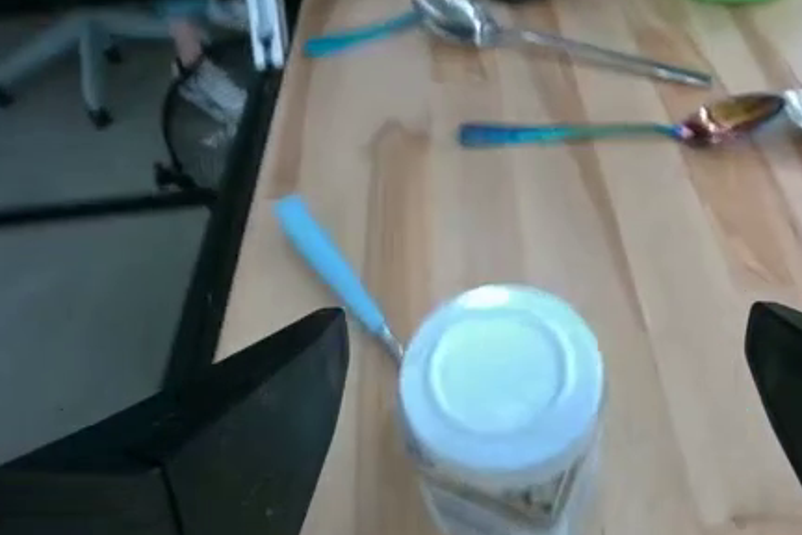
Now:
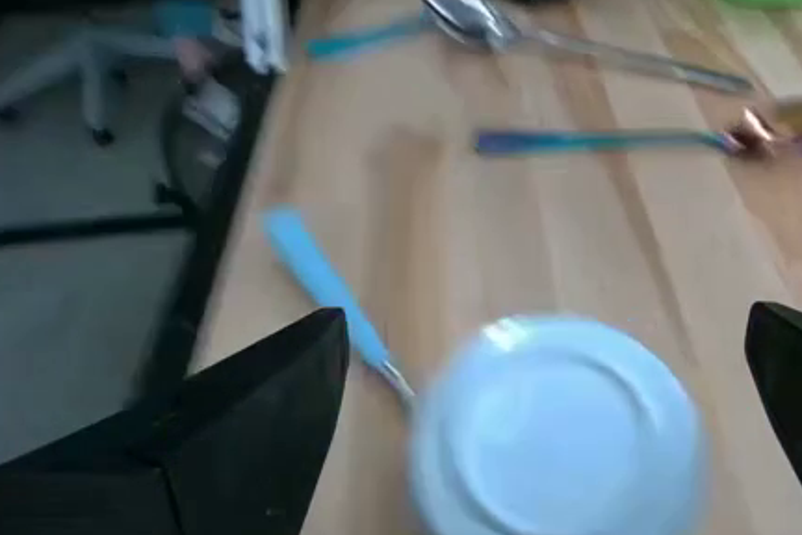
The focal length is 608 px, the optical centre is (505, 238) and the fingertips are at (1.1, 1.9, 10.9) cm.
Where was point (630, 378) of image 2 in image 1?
[564, 339]
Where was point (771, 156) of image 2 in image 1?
[715, 146]
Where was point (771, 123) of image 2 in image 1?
[719, 116]
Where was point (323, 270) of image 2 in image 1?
[327, 251]
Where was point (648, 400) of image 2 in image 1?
[575, 359]
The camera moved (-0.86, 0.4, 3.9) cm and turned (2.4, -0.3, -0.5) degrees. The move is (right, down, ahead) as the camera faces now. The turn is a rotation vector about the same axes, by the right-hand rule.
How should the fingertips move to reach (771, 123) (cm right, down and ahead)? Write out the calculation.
Match in image 1: (719, 116)
Lens distortion: small
With the camera's turn undone = (719, 116) rotated by (-2.4, 0.3, 0.5) degrees = (722, 144)
Shift in x = 722 - 771 = -49 px
Pixels from centre = 722 - 505 = 217 px
Depth = (focal length * move right - pixels from centre * move ahead) / shift = (608 * (-0.86) - 217 * 3.9) / (-49) = (-522.88 - 846.3) / (-49) = -1369.18 / (-49) = 27.9 cm
Right of the camera = (x - centre x) * depth / focal length = (771 - 505) * 27.9 / 608 = 12.2 cm
Down from the camera = (y - centre y) * depth / focal length = (123 - 238) * 27.9 / 608 = -5.3 cm
From the fingertips = (right, down, depth) - fingertips = (12.2, -5.3, 27.9) - (1.1, 1.9, 10.9) = (11.1, -7.2, 17.0) cm
Between the fingers? no
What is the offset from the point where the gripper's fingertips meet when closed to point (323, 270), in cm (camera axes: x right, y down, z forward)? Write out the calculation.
Match in image 1: (327, 251)
Lens distortion: small
With the camera's turn undone = (327, 251) rotated by (-2.4, 0.3, 0.5) degrees = (330, 275)
Shift in x = 330 - 323 = 7 px, too small to triangulate
Depth by eye ≈ 24.5 cm
Right of the camera = (x - centre x) * depth / focal length = (323 - 505) * 24.5 / 608 = -7.3 cm
Down from the camera = (y - centre y) * depth / focal length = (270 - 238) * 24.5 / 608 = 1.3 cm
From the fingertips = (right, down, depth) - fingertips = (-7.3, 1.3, 24.5) - (1.1, 1.9, 10.9) = (-8.4, -0.6, 13.6) cm
Between the fingers? no
